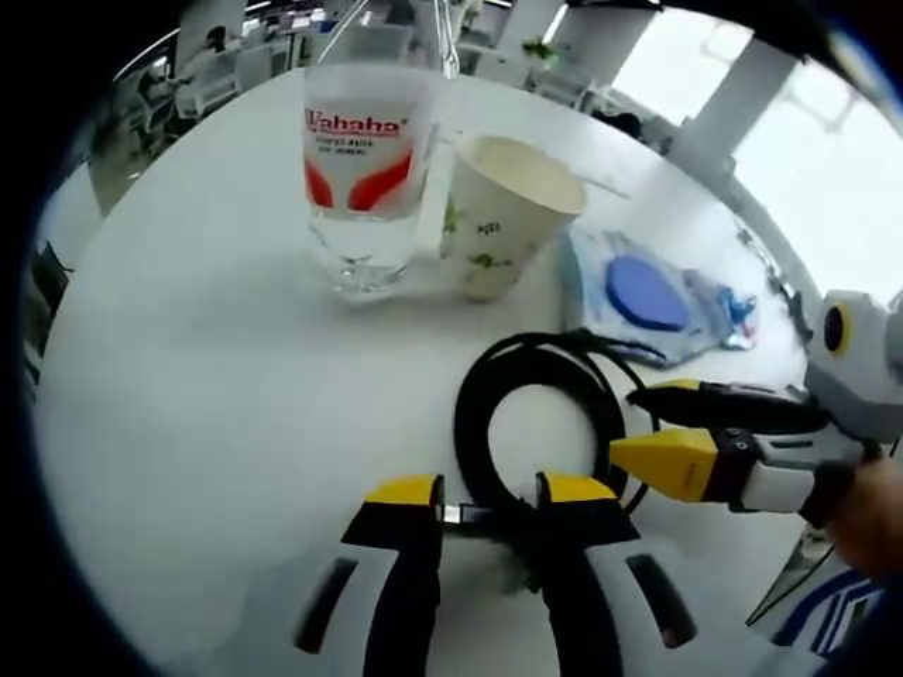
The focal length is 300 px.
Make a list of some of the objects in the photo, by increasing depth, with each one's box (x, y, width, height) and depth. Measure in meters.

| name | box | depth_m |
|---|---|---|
| white paper cup | [442, 137, 144, 163] | 0.112 |
| blue wet wipes pack | [562, 224, 196, 144] | 0.210 |

